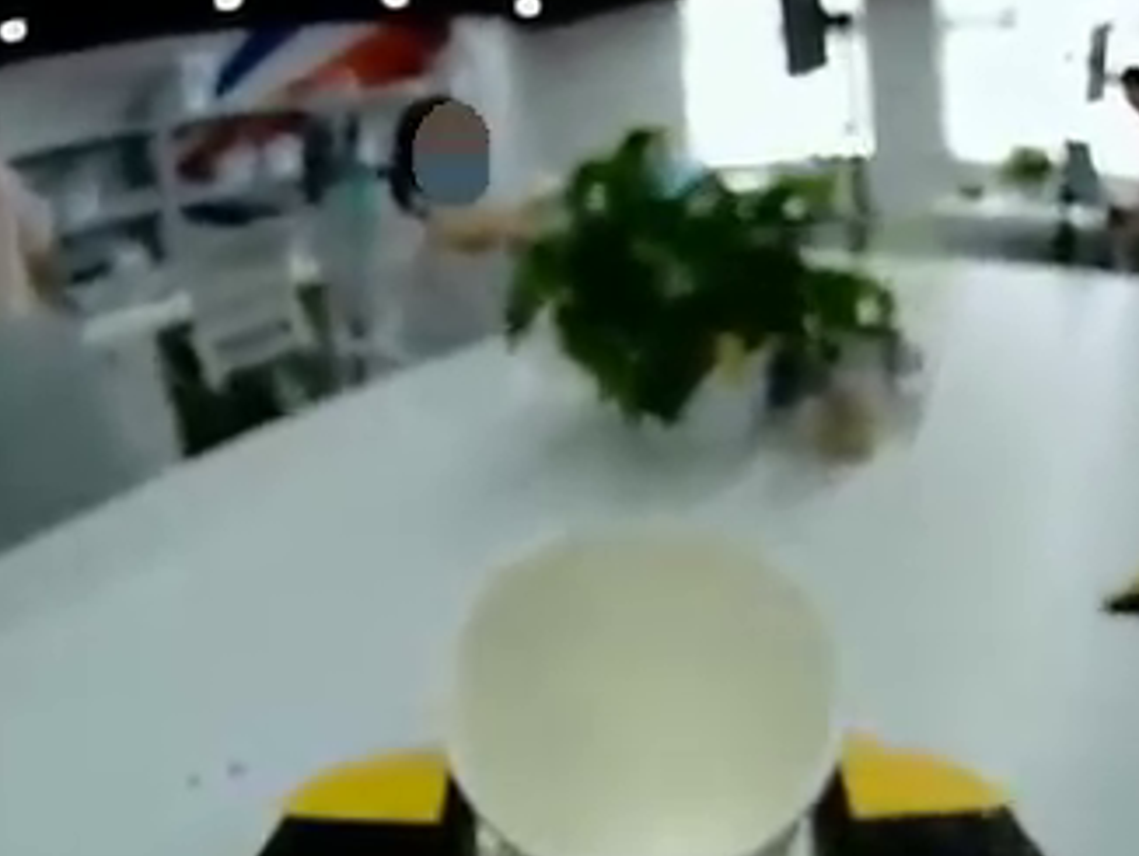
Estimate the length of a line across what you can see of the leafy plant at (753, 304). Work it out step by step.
Real span ≈ 37.1 cm
Edge pixels: (534, 242), (893, 344)
Span in pixels = √((893 − 534)² + (344 − 242)²) = 373 px
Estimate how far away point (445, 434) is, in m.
0.913
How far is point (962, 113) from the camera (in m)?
4.769
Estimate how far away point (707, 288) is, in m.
0.636
